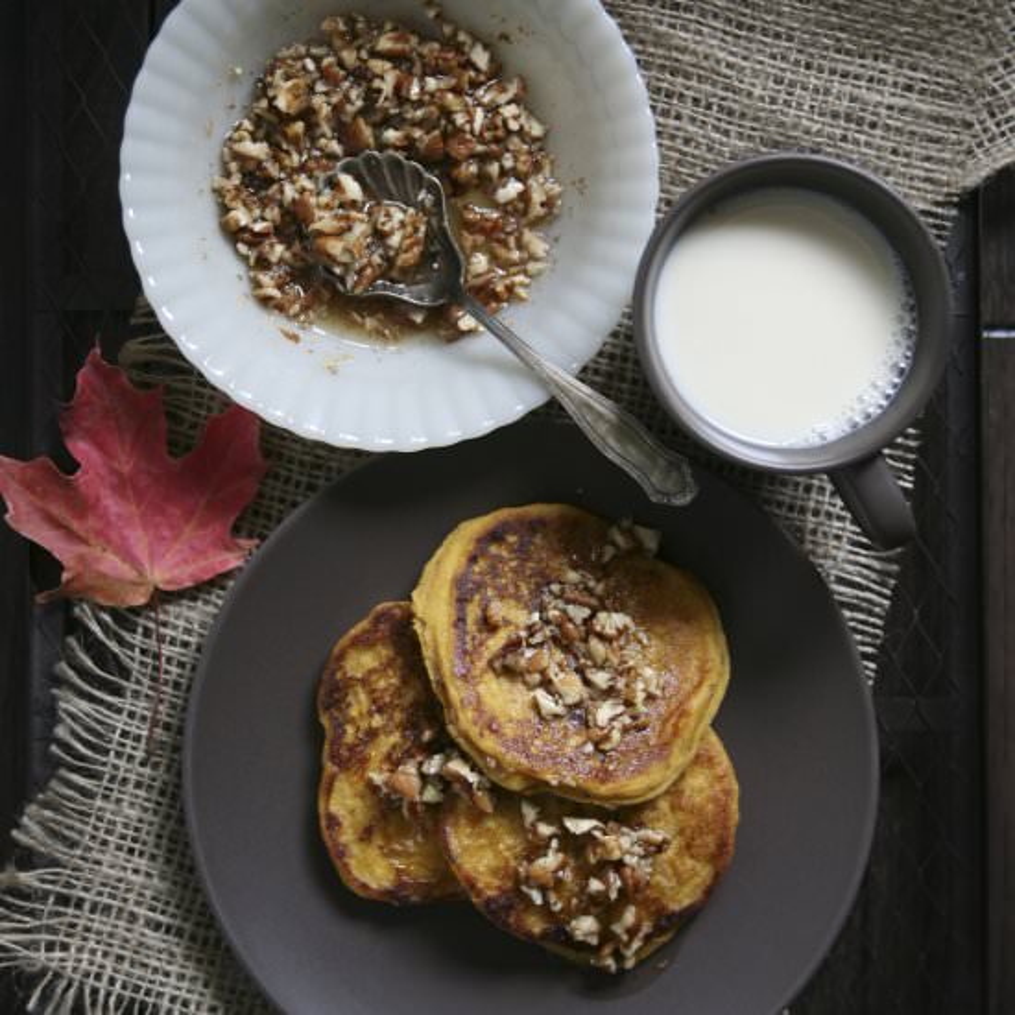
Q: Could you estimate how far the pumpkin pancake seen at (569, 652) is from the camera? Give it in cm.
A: About 61.4cm.
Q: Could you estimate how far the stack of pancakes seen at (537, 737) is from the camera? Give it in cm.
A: About 60.1cm.
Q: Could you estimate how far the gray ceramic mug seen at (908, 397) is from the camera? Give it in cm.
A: About 59.2cm.
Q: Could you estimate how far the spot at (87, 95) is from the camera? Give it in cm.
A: About 67.0cm.
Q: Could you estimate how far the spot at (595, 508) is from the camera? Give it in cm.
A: About 63.3cm.
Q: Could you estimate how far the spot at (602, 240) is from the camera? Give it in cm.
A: About 61.6cm.
